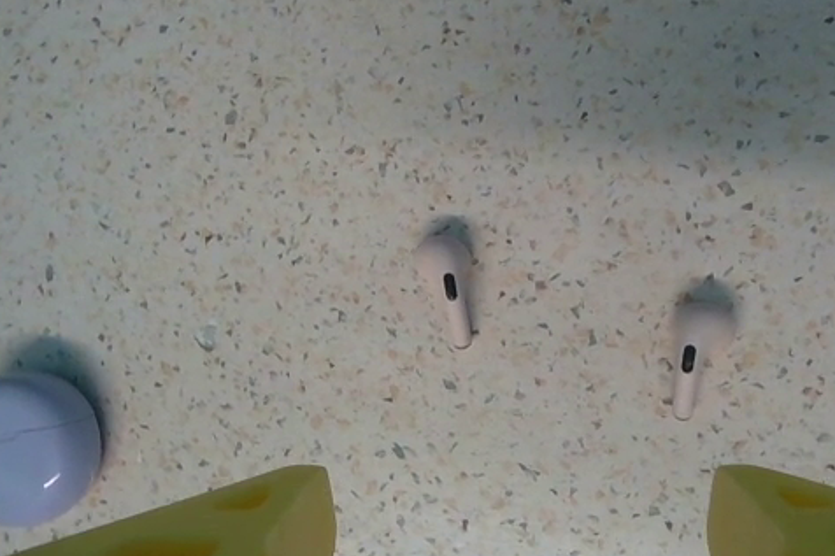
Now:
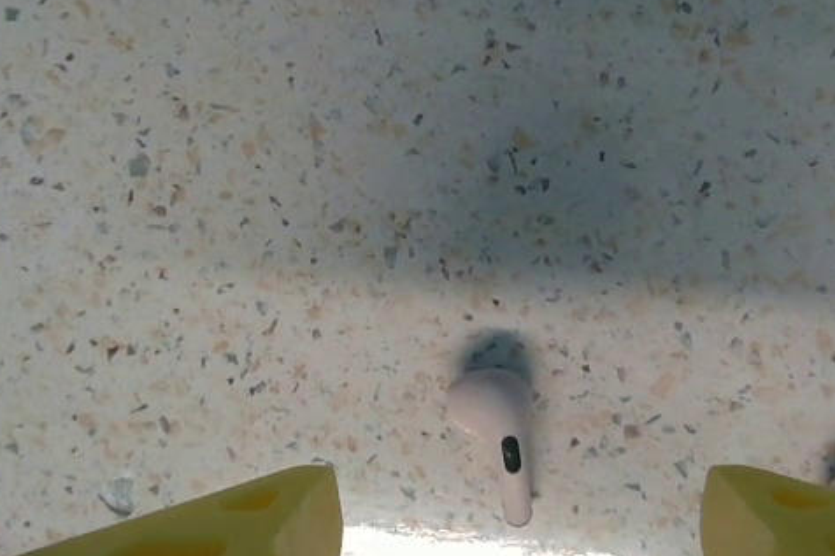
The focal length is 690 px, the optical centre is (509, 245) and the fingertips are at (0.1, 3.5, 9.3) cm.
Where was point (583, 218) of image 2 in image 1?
[505, 138]
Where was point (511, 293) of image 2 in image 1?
[459, 190]
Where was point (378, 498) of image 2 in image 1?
[372, 336]
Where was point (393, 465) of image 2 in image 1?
[382, 312]
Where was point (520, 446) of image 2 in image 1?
[456, 282]
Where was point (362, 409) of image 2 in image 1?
[363, 273]
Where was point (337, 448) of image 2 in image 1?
[346, 301]
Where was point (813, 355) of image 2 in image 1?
[663, 228]
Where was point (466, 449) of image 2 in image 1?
[430, 300]
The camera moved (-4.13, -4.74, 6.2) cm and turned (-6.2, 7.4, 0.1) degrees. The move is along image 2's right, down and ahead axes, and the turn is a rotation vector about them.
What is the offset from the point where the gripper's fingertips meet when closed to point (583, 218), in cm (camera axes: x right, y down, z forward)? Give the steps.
Match in image 1: (505, 138)
Lens distortion: small
Without the rotation = (505, 138) rotated by (6.2, -7.4, -0.1) degrees = (414, 59)
Disparity in x = 414 - 583 = -169 px
Pixels from centre = 414 - 509 = -95 px
Depth = (focal length * move right - pixels from centre * move ahead) / disparity = (690 * (-4.13) - (-95) * 6.2) / (-169) = (-2849.7 - (-589)) / (-169) = -2260.7 / (-169) = 13.4 cm
Right of the camera = (x - centre x) * depth / focal length = (583 - 509) * 13.4 / 690 = 1.4 cm
Down from the camera = (y - centre y) * depth / focal length = (218 - 245) * 13.4 / 690 = -0.5 cm
Offset = (right, down, depth) - fingertips = (1.4, -0.5, 13.4) - (0.1, 3.5, 9.3) = (1.3, -4.0, 4.1) cm
Between the fingers? no
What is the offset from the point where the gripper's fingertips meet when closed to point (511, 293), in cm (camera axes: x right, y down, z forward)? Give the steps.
Match in image 1: (459, 190)
Lens distortion: small
Without the rotation = (459, 190) rotated by (6.2, -7.4, -0.1) degrees = (366, 112)
Disparity in y = 112 - 293 = -181 px
Pixels from centre = 112 - 245 = -133 px
Depth = (focal length * move down - pixels from centre * move ahead) / disparity = (690 * (-4.74) - (-133) * 6.2) / (-181) = (-3270.6 - (-824.6)) / (-181) = -2446 / (-181) = 13.5 cm
Right of the camera = (x - centre x) * depth / focal length = (511 - 509) * 13.5 / 690 = 0.0 cm
Down from the camera = (y - centre y) * depth / focal length = (293 - 245) * 13.5 / 690 = 0.9 cm
Offset = (right, down, depth) - fingertips = (0.0, 0.9, 13.5) - (0.1, 3.5, 9.3) = (-0.1, -2.6, 4.2) cm
Between the fingers? no
